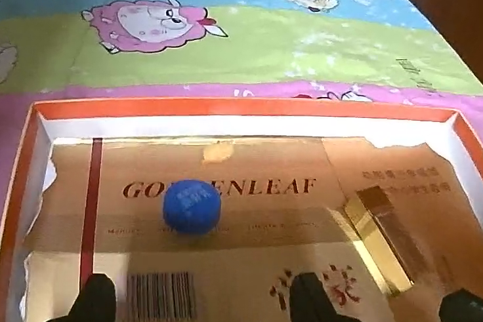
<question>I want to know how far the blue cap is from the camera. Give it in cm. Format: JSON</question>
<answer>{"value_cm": 20.3}</answer>
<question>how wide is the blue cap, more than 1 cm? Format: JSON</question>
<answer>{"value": true}</answer>
